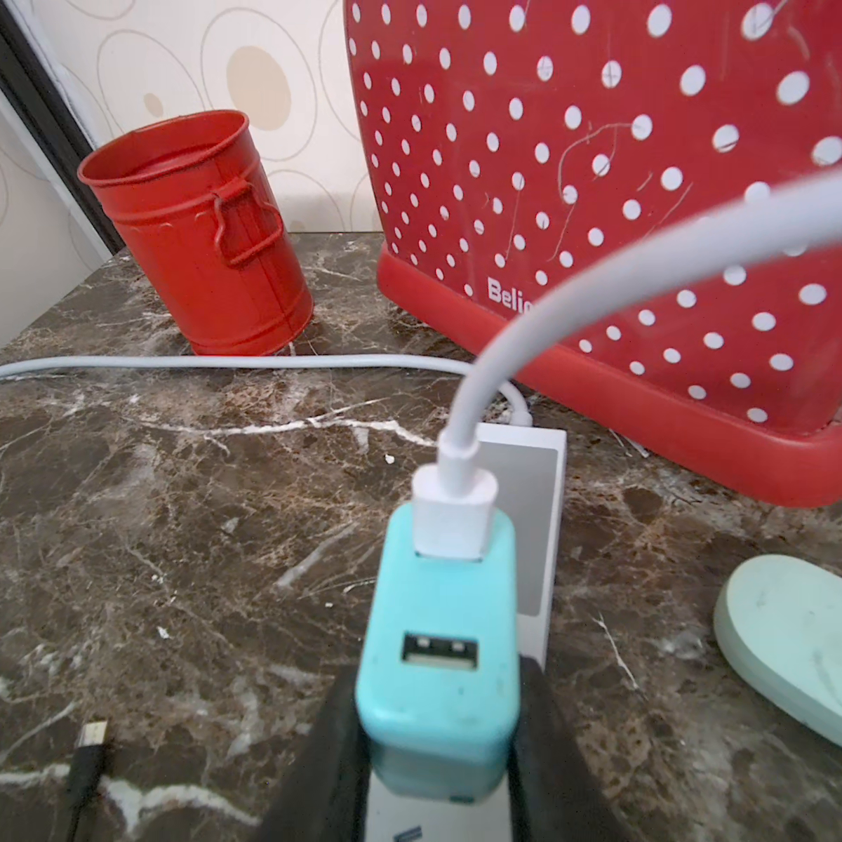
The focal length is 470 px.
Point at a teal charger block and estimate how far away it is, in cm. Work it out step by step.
Position in the image: (437, 682)
Opposite edges: (364, 646), (518, 658)
Apparent span = √((518 - 364)² + (658 - 646)²) = 154 px
Real span ≈ 2.5 cm
Distance = focal length · real span / apparent span = 470 · 2.5 / 154 = 7.6 cm
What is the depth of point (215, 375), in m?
0.313
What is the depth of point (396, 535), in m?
0.091
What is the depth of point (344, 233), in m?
0.422
